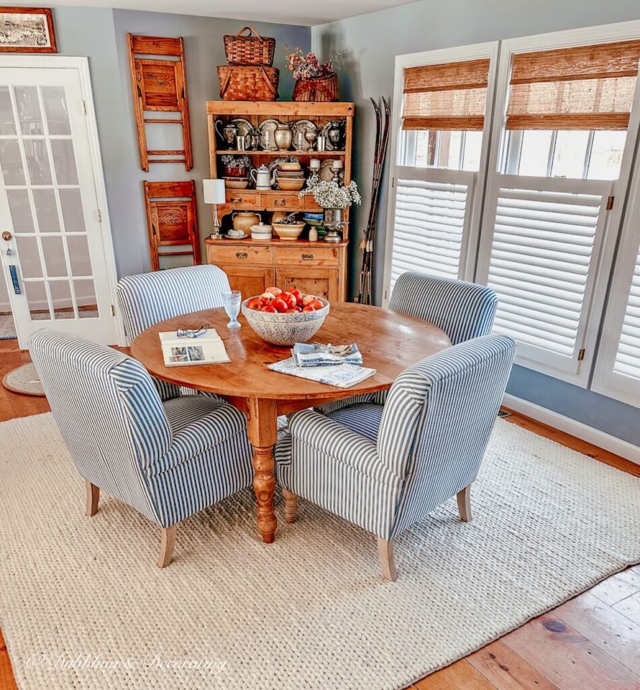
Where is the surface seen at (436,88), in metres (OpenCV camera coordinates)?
(0.75, -1.66, 3.55)

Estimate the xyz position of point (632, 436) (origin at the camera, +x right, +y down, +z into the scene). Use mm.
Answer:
(1640, 483, 2881)

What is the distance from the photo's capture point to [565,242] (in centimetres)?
293

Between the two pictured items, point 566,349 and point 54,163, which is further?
point 54,163

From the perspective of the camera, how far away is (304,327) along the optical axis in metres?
2.21

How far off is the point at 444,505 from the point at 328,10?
3351mm

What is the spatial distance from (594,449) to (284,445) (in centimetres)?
184

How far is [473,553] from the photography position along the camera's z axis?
2.22 meters

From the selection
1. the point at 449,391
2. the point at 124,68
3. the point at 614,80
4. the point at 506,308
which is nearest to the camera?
the point at 449,391

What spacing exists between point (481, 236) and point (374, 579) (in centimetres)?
220

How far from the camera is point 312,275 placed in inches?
168

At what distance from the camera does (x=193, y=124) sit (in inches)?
167

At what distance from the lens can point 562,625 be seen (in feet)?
6.20

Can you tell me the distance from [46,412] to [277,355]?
6.51ft

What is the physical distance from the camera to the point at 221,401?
8.14ft

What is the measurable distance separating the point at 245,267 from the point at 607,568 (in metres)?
3.11

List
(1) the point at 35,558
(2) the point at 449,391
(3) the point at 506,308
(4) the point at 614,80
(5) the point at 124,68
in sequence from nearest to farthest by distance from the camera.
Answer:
(2) the point at 449,391, (1) the point at 35,558, (4) the point at 614,80, (3) the point at 506,308, (5) the point at 124,68

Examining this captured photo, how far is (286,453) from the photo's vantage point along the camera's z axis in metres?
2.19

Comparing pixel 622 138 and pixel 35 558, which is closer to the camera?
pixel 35 558

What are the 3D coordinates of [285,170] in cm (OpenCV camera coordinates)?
(-26, -136, 426)

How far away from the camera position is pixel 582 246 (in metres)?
2.86

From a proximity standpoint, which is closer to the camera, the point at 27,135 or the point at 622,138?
the point at 622,138

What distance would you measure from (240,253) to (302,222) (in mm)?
554
